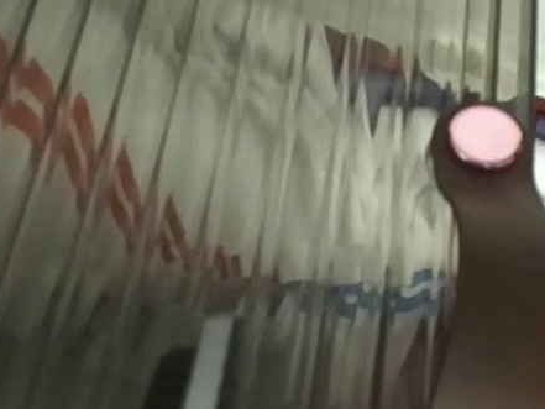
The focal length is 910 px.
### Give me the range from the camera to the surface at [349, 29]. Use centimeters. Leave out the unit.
25.3

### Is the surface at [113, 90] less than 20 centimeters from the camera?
no

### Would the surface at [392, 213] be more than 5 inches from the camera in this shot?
yes

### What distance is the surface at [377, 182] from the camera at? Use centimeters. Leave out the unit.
30.1

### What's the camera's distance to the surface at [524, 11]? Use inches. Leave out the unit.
10.1

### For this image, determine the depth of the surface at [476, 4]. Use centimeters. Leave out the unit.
25.5

